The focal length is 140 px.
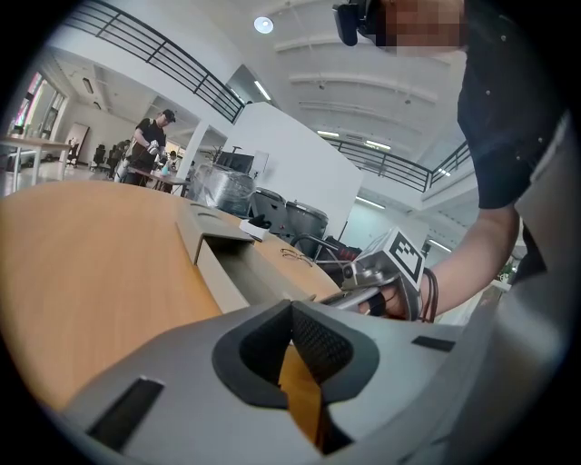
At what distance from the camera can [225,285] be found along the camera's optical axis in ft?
0.614

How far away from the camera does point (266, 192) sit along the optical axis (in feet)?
7.410

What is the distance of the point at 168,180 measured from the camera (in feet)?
4.556

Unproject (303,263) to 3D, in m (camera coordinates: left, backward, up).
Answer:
(-0.055, -0.613, -0.149)

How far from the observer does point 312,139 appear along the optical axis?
2957mm

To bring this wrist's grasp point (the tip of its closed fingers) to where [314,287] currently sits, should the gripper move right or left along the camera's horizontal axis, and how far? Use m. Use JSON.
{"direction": "right", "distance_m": 0.068}

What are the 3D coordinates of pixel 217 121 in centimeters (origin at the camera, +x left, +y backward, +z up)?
(250.6, -355.8, 373.1)

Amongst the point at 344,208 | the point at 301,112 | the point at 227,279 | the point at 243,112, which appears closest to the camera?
the point at 227,279

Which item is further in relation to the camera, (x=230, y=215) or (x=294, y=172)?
(x=294, y=172)

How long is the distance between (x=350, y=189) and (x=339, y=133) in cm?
615.5

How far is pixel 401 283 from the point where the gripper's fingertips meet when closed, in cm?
12.4

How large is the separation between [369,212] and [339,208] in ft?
10.984

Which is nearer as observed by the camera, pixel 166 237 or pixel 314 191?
pixel 166 237

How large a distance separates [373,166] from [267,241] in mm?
4939

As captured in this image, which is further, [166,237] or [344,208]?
[344,208]

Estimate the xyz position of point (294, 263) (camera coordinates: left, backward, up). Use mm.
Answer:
(-13, -568, -138)

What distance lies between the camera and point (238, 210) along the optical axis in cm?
163.1

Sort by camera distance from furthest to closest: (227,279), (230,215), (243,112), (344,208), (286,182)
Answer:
1. (243,112)
2. (286,182)
3. (344,208)
4. (230,215)
5. (227,279)

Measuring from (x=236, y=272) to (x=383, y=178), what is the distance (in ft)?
16.172

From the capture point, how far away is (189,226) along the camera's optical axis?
0.288m

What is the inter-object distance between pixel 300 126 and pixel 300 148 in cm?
71.7

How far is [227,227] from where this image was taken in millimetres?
347

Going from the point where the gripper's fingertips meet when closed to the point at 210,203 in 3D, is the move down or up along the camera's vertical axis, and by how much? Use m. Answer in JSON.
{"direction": "up", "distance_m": 0.364}

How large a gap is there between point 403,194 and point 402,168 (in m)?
1.090

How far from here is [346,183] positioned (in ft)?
8.781

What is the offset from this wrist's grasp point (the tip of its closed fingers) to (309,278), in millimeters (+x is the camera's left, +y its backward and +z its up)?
(-57, -378, -121)

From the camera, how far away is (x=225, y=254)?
1.128 ft
